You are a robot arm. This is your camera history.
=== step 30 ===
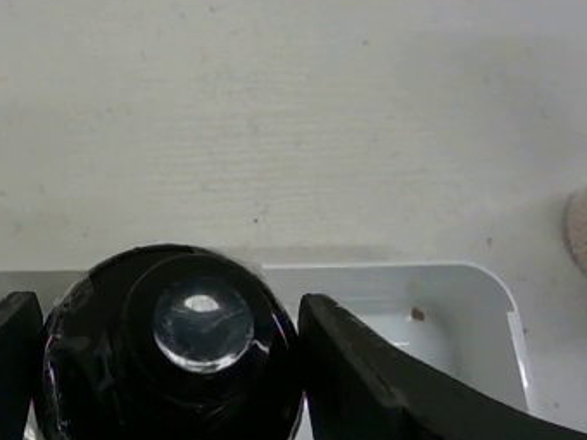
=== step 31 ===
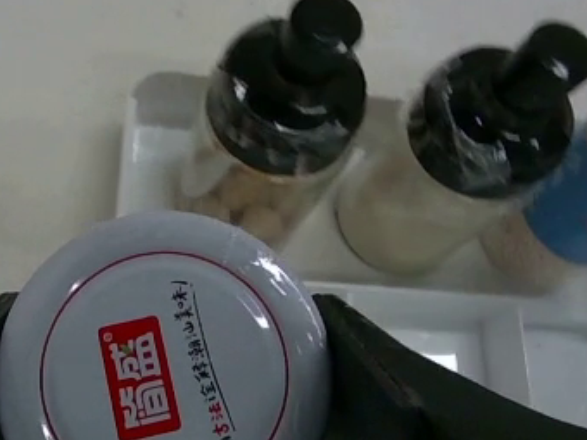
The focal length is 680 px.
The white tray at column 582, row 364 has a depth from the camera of 355 mm.
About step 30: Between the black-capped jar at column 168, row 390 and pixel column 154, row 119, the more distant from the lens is pixel column 154, row 119.
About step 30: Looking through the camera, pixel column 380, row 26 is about 344 mm away.
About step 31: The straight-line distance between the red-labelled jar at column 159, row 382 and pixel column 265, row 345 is 20 mm.
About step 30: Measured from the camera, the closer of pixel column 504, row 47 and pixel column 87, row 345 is pixel column 87, row 345.
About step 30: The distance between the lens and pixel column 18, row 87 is 278 mm.
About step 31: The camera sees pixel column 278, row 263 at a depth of 126 mm.
